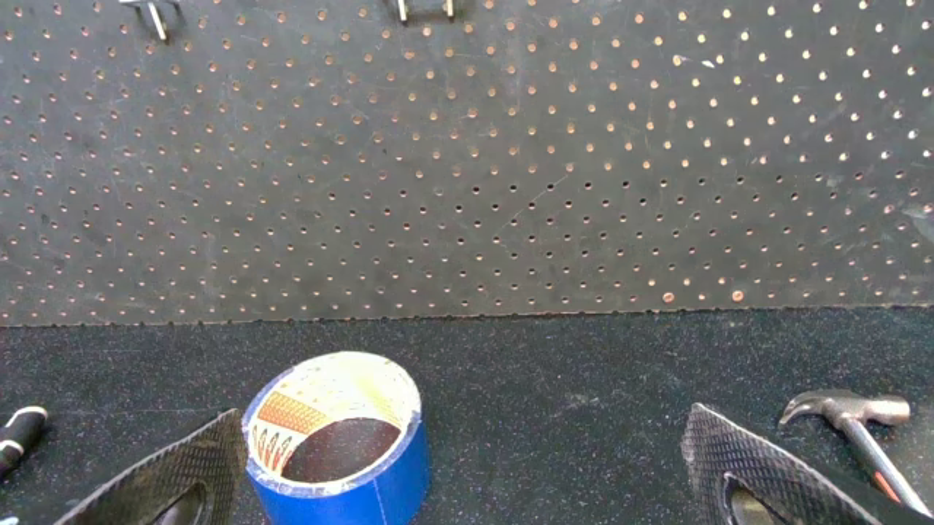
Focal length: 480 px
For a viewer looking at a mirror reflection of this photo, which item sits on the left-hand side, the hammer at pixel (844,407) or the blue tape roll at pixel (377,496)?
The hammer.

Would sliding the hammer at pixel (844,407) a little rightward in the image bring it nearer to the blue tape roll at pixel (377,496)?
No.

